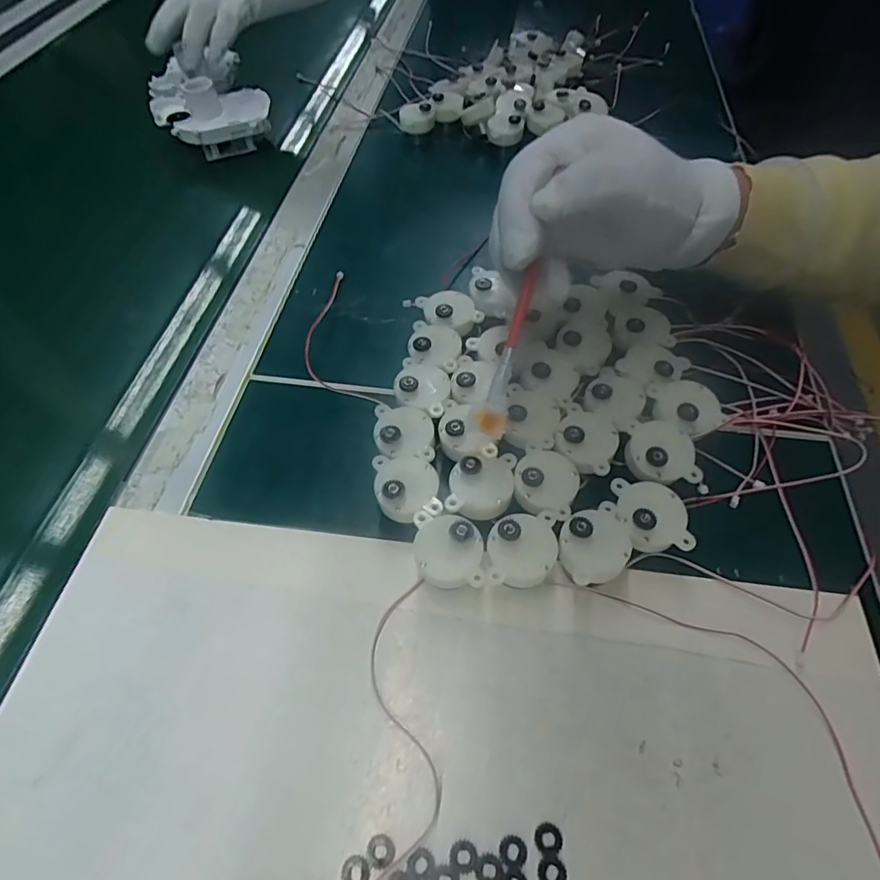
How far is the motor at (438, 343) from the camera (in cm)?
32.0
